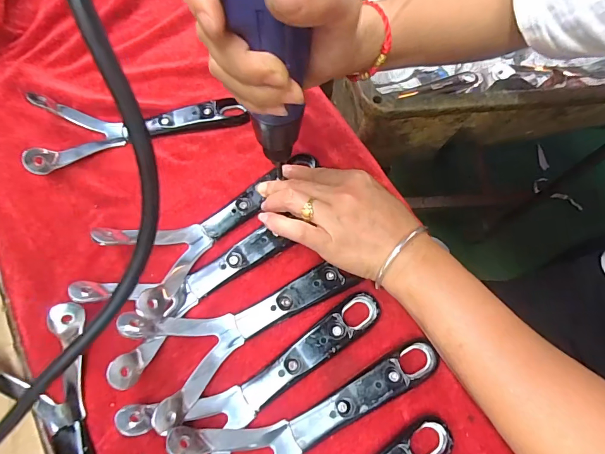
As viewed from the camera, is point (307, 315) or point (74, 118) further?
point (74, 118)

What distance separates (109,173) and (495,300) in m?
0.341

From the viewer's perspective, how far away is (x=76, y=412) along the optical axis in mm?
273

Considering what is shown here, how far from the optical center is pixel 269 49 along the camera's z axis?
19.8cm

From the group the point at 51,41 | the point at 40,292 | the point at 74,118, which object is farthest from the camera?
the point at 51,41

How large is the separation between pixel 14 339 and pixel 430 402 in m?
0.324

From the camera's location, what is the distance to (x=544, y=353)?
0.772 ft

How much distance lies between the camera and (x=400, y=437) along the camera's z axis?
272 millimetres

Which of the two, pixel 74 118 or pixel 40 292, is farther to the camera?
pixel 74 118

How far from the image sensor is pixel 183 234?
0.329 metres

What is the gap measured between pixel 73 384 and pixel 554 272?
50.9 centimetres

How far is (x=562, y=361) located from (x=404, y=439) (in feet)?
0.381

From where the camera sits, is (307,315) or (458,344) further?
(307,315)

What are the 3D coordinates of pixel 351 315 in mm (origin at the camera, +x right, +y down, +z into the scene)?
(40, 73, 309)

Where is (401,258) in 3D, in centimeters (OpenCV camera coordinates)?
(7.3, 2.3, 27.8)

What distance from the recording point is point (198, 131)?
373 millimetres

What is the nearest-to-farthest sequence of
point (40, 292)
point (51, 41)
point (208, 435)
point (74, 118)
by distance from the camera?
point (208, 435), point (40, 292), point (74, 118), point (51, 41)

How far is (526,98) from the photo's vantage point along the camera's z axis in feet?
1.209

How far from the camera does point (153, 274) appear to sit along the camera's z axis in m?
0.317

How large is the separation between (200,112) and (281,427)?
0.942 ft

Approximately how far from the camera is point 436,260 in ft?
0.901

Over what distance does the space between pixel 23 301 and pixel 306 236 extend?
23.2 cm

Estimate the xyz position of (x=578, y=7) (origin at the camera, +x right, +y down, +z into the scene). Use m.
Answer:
(0.181, -0.144, 0.248)
